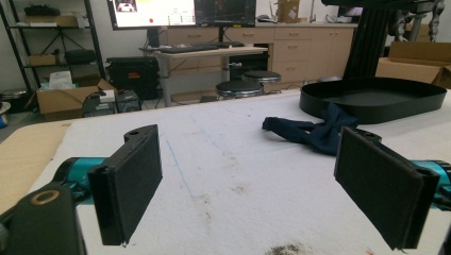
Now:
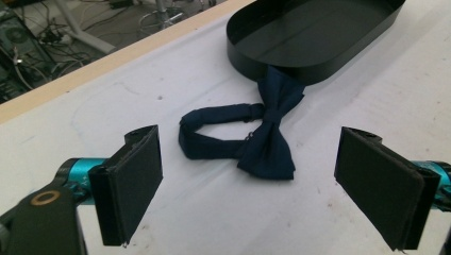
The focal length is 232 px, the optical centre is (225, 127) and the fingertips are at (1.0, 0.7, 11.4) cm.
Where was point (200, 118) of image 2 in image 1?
[279, 121]
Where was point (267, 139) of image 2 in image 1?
[327, 132]
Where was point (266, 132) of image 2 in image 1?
[326, 128]
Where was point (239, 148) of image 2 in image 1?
[306, 134]
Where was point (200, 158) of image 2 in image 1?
[276, 139]
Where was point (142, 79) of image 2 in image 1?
[237, 107]
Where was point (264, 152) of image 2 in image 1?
[324, 138]
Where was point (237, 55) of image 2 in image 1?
[307, 98]
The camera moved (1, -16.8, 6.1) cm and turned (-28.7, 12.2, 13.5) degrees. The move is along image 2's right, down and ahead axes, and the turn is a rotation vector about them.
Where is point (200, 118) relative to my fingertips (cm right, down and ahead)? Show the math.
In image 1: (279, 121)
Lens distortion: small
Corrected for the turn = (279, 121) rotated by (28.7, -12.2, -13.5) degrees = (214, -14)
Disparity in y = -14 - 118 = -132 px
Pixels from centre = -14 - 127 = -141 px
Depth = (focal length * move down - pixels from centre * move ahead) / disparity = (232 * (-16.8) - (-141) * 6.1) / (-132) = (-3897.6 - (-860.1)) / (-132) = -3037.5 / (-132) = 23.0 cm
Right of the camera = (x - centre x) * depth / focal length = (200 - 225) * 23.0 / 232 = -2.5 cm
Down from the camera = (y - centre y) * depth / focal length = (118 - 127) * 23.0 / 232 = -0.9 cm
From the fingertips = (right, down, depth) - fingertips = (-2.5, -0.9, 23.0) - (1.0, 0.7, 11.4) = (-3.5, -1.6, 11.6) cm
Would closing now pinch that exact spot? no
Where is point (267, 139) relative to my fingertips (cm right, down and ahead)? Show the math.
In image 1: (327, 132)
Lens distortion: small
Corrected for the turn = (327, 132) rotated by (28.7, -12.2, -13.5) degrees = (266, -10)
Disparity in y = -10 - 139 = -149 px
Pixels from centre = -10 - 127 = -137 px
Depth = (focal length * move down - pixels from centre * move ahead) / disparity = (232 * (-16.8) - (-137) * 6.1) / (-149) = (-3897.6 - (-835.7)) / (-149) = -3061.9 / (-149) = 20.5 cm
Right of the camera = (x - centre x) * depth / focal length = (267 - 225) * 20.5 / 232 = 3.7 cm
Down from the camera = (y - centre y) * depth / focal length = (139 - 127) * 20.5 / 232 = 1.1 cm
From the fingertips = (right, down, depth) - fingertips = (3.7, 1.1, 20.5) - (1.0, 0.7, 11.4) = (2.7, 0.4, 9.1) cm
Would closing now pinch that exact spot? no
